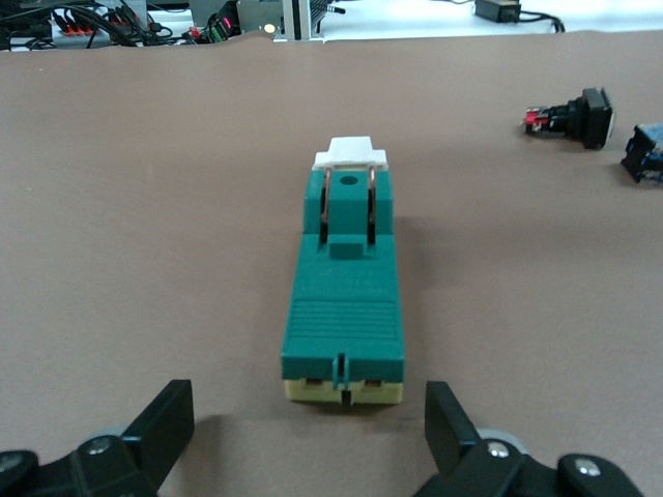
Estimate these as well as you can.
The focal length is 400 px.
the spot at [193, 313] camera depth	0.197 m
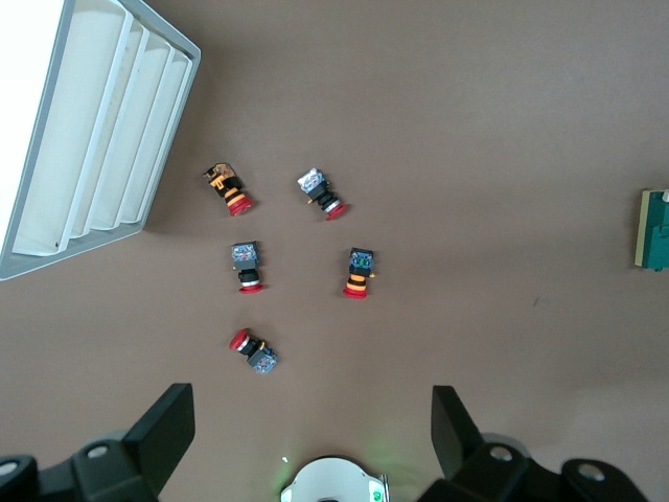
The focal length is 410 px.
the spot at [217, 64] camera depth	0.588 m
